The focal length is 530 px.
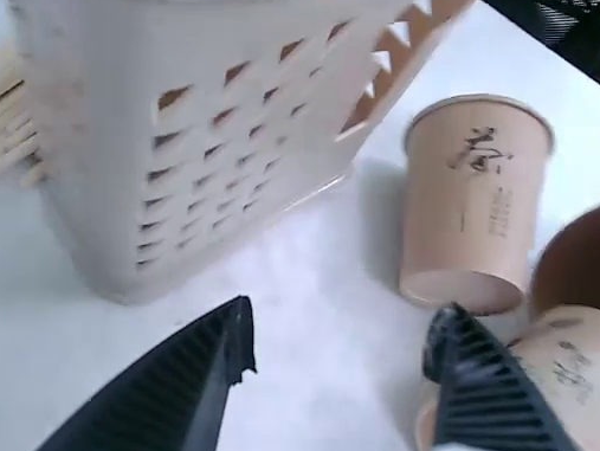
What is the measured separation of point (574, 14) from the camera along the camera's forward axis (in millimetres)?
643

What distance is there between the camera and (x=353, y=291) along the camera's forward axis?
0.261 meters

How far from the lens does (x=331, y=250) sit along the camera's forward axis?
27.0 centimetres

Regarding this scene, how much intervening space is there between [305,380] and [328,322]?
3.0cm

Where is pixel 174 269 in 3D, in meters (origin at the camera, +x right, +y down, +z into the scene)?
(-0.051, 0.018, 0.217)

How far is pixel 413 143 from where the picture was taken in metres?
0.260

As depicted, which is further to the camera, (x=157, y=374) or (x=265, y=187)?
(x=265, y=187)

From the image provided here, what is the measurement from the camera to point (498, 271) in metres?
0.220

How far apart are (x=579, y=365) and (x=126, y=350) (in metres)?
0.170

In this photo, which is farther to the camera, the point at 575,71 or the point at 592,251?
the point at 575,71

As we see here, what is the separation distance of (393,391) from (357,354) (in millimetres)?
23

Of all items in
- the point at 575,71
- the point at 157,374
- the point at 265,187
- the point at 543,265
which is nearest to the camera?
the point at 157,374

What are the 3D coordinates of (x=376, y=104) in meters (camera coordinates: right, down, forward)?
(0.034, -0.053, 0.236)

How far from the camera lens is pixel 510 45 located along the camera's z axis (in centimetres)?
40.1

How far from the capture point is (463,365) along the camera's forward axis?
100mm

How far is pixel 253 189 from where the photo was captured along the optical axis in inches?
8.24

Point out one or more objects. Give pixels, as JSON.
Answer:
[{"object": "basket", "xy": [211, 102]}]

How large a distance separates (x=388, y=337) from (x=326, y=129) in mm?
106
